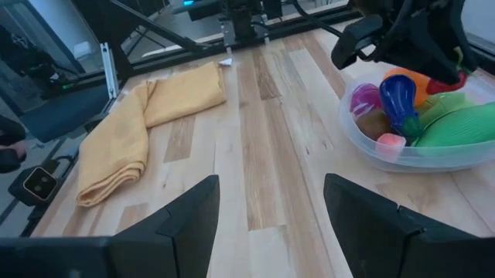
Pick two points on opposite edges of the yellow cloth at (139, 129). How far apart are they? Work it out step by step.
Physical span ≈ 37.9 cm
Edges: (78, 185), (213, 63)
Span in the image = √((213 − 78)² + (185 − 63)²) = 182 px
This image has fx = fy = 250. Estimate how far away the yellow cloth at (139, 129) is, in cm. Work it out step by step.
Distance from the camera = focal length × physical span ÷ span in the image = 250 × 37.9 ÷ 182 = 52.1 cm
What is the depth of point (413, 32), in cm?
23.9
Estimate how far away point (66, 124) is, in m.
1.487
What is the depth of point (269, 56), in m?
0.619
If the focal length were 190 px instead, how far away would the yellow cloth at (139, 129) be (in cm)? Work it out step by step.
Distance from the camera = focal length × physical span ÷ span in the image = 190 × 37.9 ÷ 182 = 39.6 cm
